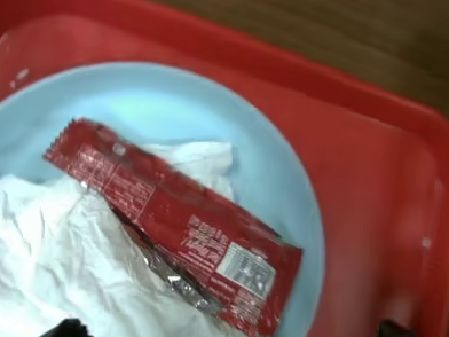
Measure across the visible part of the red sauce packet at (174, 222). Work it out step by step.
Actual span ≈ 13.9 cm
Opposite edges: (57, 138), (285, 302)
Span in pixels = √((285 − 57)² + (302 − 138)²) = 281 px
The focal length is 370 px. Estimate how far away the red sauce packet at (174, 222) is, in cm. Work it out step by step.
Depth = focal length × actual span ÷ span in pixels = 370 × 13.9 ÷ 281 = 18.3 cm
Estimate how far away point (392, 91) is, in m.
0.25
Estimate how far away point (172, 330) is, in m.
0.18
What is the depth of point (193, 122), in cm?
20.0
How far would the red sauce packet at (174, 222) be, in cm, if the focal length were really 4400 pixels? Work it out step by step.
Depth = focal length × actual span ÷ span in pixels = 4400 × 13.9 ÷ 281 = 217.7 cm
